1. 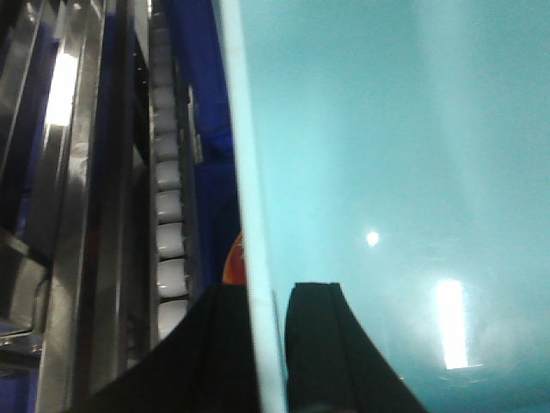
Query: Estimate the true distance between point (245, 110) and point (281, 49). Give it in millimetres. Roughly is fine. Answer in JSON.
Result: {"value_mm": 126}
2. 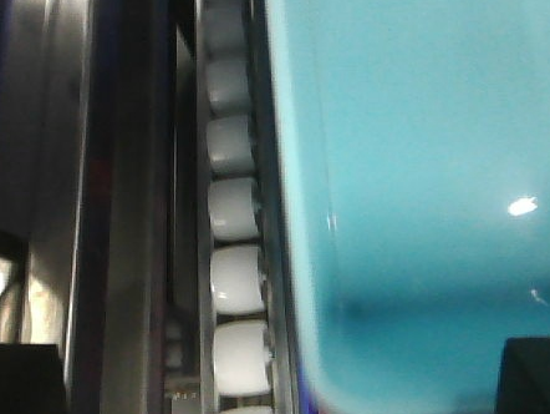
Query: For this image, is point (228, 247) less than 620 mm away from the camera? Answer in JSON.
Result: {"value": true}
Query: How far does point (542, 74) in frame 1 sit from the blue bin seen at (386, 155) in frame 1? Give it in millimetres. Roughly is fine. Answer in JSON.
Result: {"value_mm": 77}
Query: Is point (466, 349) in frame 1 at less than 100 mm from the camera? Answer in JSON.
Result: {"value": false}
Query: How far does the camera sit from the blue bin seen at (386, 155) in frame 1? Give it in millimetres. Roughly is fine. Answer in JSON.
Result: {"value_mm": 207}
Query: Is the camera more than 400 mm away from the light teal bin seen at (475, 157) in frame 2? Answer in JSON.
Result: {"value": false}
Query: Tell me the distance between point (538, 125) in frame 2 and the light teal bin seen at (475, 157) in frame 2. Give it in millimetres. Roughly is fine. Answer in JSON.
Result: {"value_mm": 32}
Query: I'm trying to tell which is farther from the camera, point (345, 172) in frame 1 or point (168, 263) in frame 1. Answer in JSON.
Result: {"value": "point (168, 263) in frame 1"}
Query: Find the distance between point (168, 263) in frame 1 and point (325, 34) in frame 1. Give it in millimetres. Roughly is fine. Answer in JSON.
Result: {"value_mm": 256}
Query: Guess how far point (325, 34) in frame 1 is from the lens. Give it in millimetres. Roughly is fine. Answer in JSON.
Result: {"value_mm": 215}
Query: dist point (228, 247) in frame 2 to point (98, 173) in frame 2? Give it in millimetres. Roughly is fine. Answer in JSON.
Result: {"value_mm": 70}
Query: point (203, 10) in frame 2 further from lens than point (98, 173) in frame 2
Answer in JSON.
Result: {"value": true}
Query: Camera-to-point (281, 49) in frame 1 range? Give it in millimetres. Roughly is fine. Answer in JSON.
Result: {"value_mm": 225}
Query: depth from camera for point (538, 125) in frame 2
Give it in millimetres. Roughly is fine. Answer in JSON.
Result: {"value_mm": 278}
